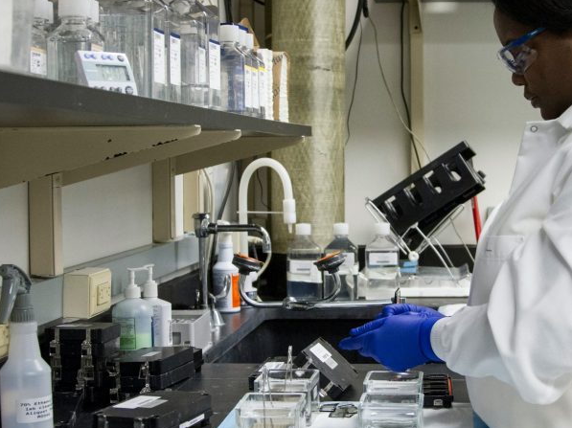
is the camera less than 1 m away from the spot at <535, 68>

no

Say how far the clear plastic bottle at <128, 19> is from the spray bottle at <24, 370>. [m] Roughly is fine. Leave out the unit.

0.5

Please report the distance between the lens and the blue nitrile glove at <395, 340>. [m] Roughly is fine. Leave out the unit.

1.9

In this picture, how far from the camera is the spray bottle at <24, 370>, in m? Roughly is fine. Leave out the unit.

1.6

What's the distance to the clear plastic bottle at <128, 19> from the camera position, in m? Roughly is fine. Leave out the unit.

1.8

